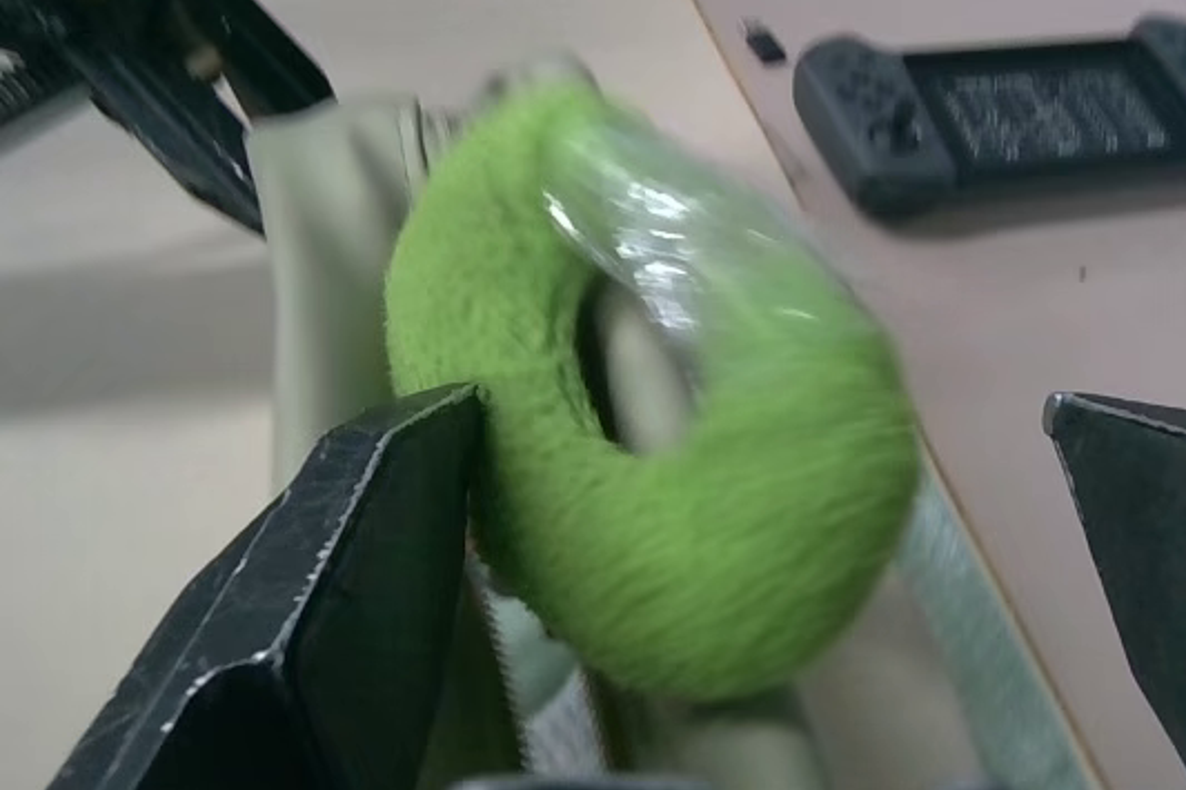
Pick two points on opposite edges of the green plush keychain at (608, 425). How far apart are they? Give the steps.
Actual size ~ 4.9 cm
Endpoints: (482, 552), (795, 239)
Size in pixels = sqrt((795 - 482)**2 + (552 - 239)**2) = 443 px
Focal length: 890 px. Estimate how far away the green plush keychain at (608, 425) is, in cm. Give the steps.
Depth = focal length * actual size / size in pixels = 890 * 4.9 / 443 = 9.8 cm
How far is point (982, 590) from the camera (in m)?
0.269
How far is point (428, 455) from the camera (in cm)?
8.2
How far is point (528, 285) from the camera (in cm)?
10.9
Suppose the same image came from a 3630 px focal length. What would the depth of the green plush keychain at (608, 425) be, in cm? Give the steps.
Depth = focal length * actual size / size in pixels = 3630 * 4.9 / 443 = 40.2 cm
